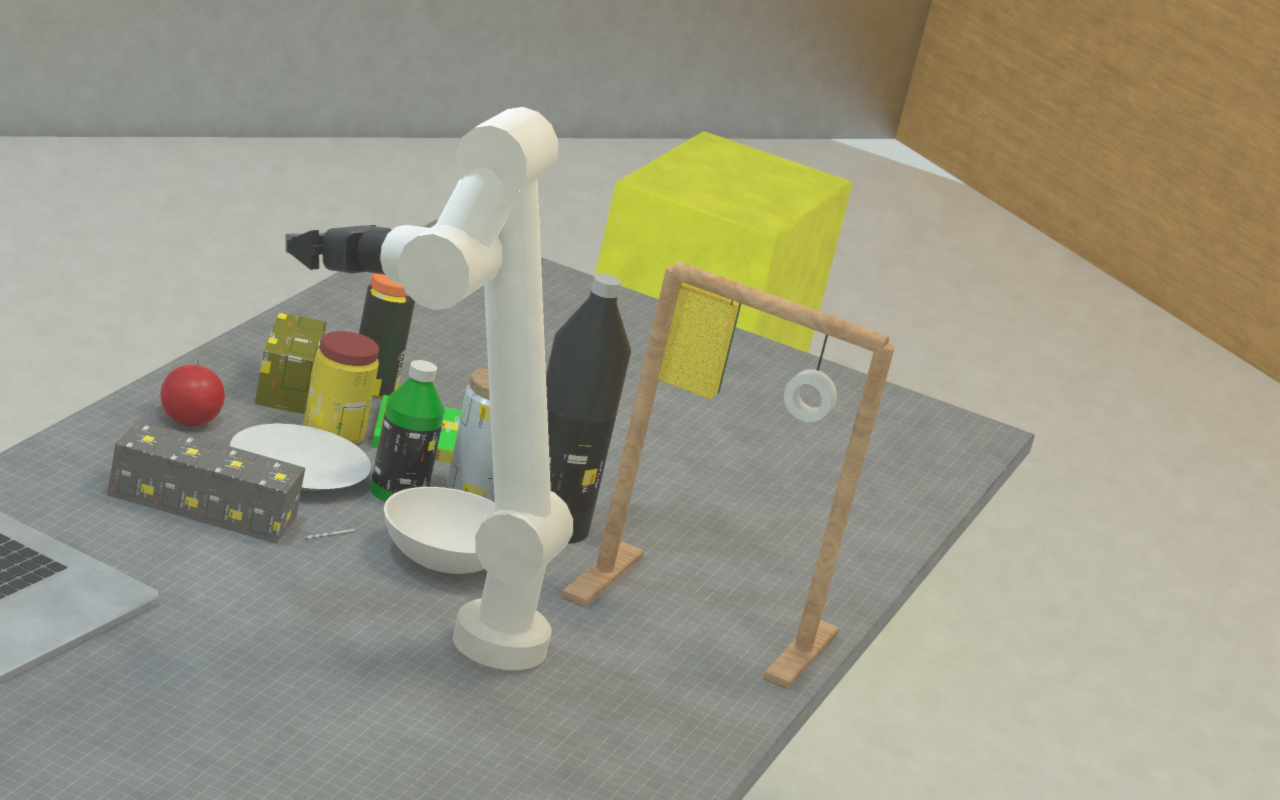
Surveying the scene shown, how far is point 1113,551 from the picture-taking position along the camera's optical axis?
18.404 feet

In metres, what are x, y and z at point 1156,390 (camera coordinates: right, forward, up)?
(1.196, 6.488, 0.022)

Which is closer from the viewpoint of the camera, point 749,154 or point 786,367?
point 786,367

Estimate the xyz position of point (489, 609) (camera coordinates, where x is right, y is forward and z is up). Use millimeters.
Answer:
(-156, 2901, -217)

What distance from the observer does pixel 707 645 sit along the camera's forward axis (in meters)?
3.049

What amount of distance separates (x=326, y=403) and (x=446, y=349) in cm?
38.4

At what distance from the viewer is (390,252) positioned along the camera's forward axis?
108.36 inches

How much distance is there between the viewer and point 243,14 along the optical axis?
6.569 meters

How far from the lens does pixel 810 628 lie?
304.4 centimetres

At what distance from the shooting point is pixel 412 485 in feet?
10.460

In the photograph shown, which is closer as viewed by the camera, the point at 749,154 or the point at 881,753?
the point at 881,753

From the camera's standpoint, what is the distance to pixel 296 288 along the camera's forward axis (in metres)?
5.939

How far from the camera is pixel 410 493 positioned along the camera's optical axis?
3128 millimetres

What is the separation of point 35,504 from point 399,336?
57.3cm

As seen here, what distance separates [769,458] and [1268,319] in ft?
11.393

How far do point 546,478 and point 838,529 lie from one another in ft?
1.125

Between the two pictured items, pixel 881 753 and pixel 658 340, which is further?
pixel 881 753

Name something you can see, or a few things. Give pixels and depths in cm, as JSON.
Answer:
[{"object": "jar", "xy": [342, 385], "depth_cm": 326.3}, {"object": "bottle", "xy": [409, 434], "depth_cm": 315.9}]
